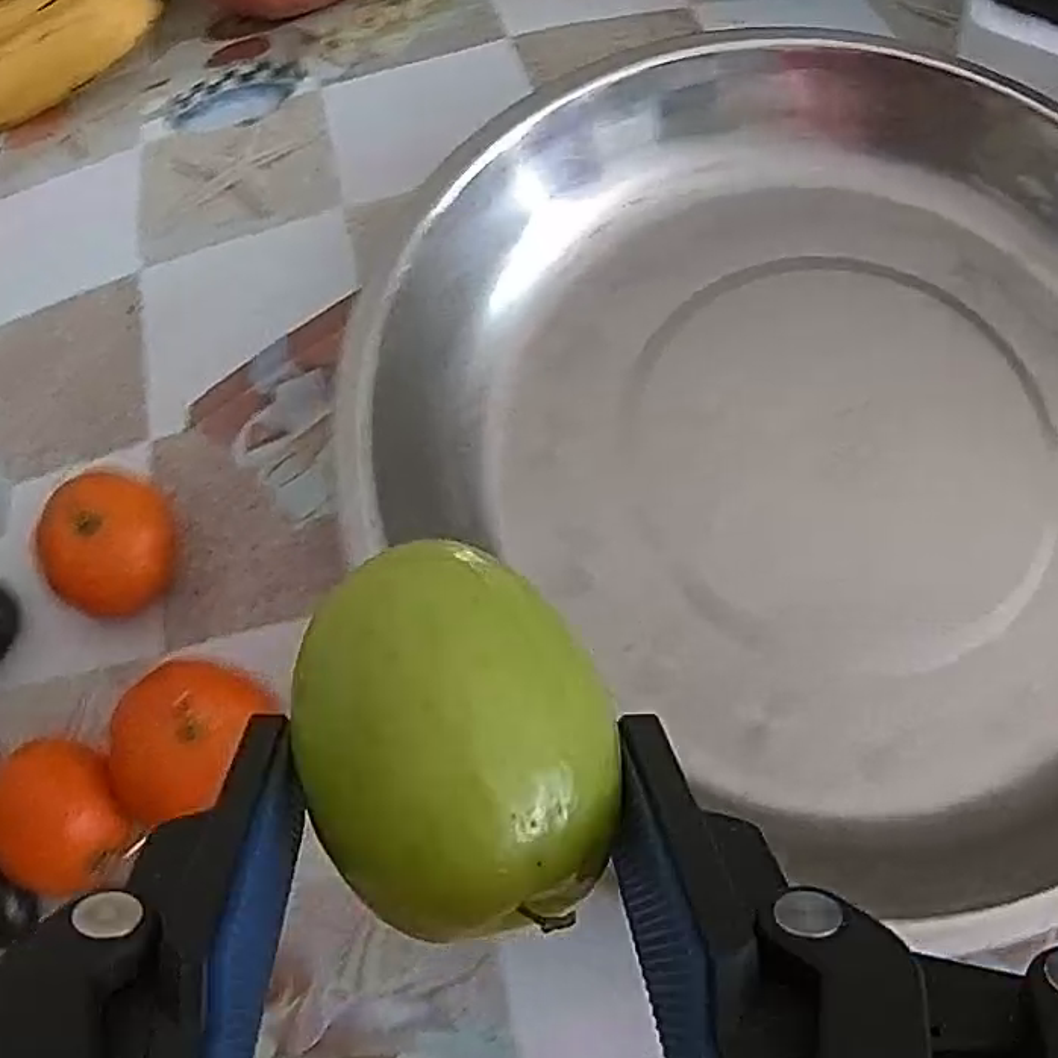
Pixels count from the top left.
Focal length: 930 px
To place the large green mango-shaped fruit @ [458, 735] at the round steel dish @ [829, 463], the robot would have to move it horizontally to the right in the image.
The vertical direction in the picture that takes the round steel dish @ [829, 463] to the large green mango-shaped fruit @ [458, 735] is down.
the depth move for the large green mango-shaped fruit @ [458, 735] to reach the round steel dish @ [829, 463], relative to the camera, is farther
